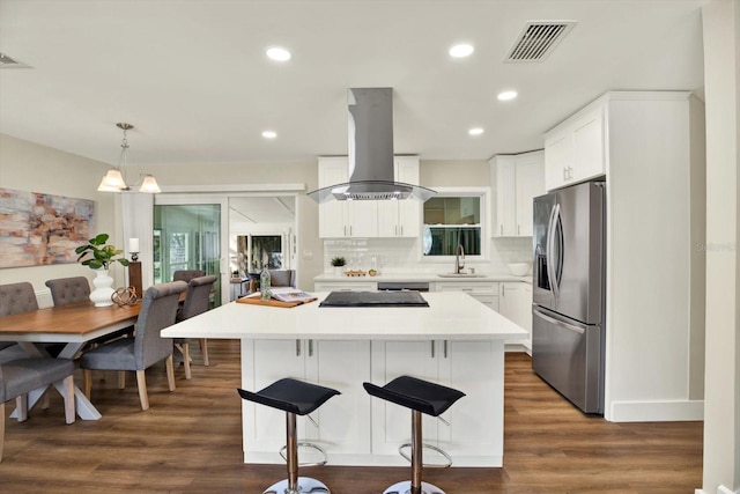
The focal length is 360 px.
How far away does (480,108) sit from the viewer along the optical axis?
3.05 meters

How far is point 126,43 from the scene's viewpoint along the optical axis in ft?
6.73

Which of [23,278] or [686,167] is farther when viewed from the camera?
[23,278]

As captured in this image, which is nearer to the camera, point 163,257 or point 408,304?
point 408,304

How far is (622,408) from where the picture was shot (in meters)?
2.66

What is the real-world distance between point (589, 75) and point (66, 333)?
3.90m

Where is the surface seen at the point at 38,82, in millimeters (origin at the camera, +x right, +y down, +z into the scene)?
(-2324, -1152, 2533)

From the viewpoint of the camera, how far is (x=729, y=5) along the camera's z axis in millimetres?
1619

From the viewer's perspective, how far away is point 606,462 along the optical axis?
7.09ft

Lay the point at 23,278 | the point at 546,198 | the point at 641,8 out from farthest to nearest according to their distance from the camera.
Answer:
the point at 23,278
the point at 546,198
the point at 641,8

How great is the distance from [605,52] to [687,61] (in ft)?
1.90

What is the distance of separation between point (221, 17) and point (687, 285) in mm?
3477

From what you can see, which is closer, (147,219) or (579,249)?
(579,249)

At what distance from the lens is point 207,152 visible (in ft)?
14.6

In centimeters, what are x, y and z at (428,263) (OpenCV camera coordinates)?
(80, 22, 492)

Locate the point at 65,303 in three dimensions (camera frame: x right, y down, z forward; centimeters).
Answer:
(-299, 56, 354)

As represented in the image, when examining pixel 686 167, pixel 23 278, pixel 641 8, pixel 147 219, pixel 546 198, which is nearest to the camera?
pixel 641 8

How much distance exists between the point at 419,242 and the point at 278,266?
2393mm

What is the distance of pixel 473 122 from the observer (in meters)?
3.40

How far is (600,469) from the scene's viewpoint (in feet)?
6.88

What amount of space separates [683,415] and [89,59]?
472 centimetres

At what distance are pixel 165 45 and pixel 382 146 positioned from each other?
4.75ft

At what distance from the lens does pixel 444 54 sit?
86.3 inches
